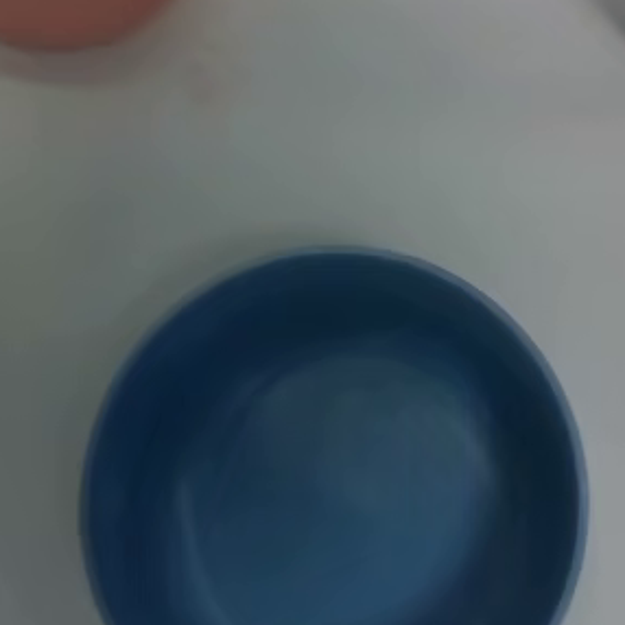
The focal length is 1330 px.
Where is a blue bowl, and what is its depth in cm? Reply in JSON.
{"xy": [335, 494], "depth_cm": 34.0}
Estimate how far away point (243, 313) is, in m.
0.324
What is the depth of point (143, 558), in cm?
33.0
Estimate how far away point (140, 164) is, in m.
0.386
